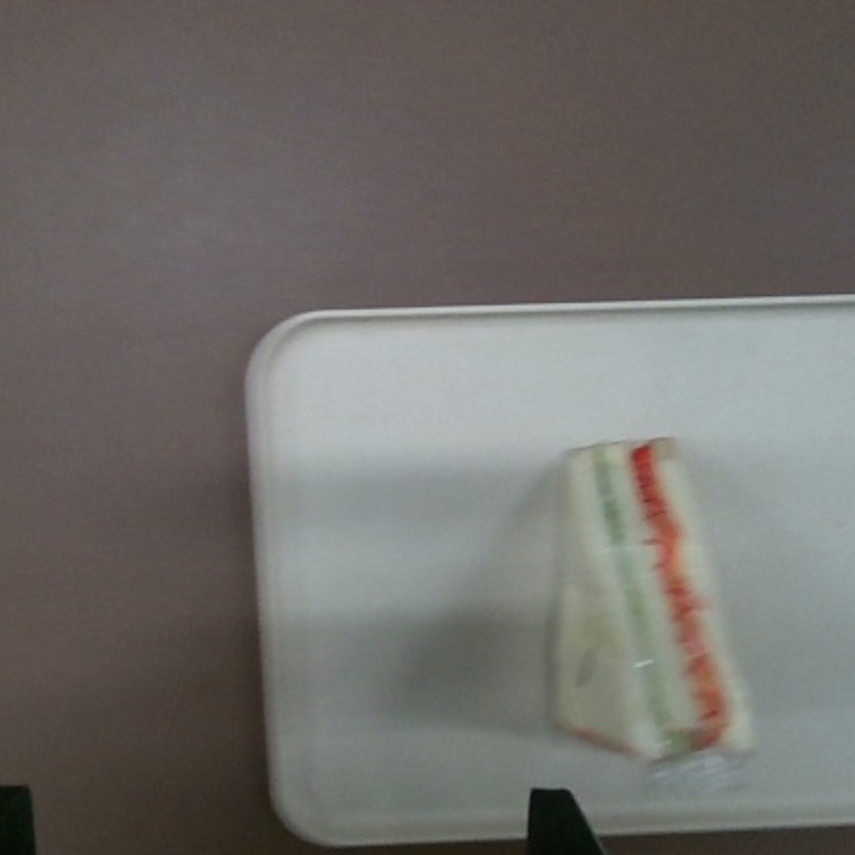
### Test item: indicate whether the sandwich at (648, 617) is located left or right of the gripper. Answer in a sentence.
It's right for the sandwich at (648, 617).

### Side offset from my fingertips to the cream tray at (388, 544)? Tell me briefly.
Something like 32mm right.

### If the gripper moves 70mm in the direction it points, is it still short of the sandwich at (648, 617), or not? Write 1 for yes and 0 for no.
1

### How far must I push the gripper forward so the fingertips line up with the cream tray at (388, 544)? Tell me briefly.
Estimated 239mm.

